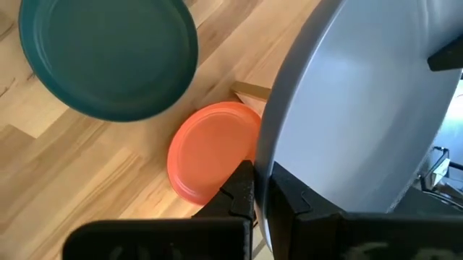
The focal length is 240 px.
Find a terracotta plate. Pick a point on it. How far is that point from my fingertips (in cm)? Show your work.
Where the fingertips would meet: pixel (258, 170), depth ≈ 10.9 cm
Terracotta plate: pixel (213, 150), depth ≈ 42.8 cm
Forward = object depth - fingertip depth = 42.8 - 10.9 = 31.9 cm
Right of the fingertips ≈ -5.0 cm
Down from the fingertips ≈ 1.9 cm
Total distance = √(forward² + right² + down²) = √(31.9² + (-5.0)² + 1.9²) = 32.3 cm
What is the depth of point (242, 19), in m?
0.392
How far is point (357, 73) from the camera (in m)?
0.140
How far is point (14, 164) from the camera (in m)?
0.299
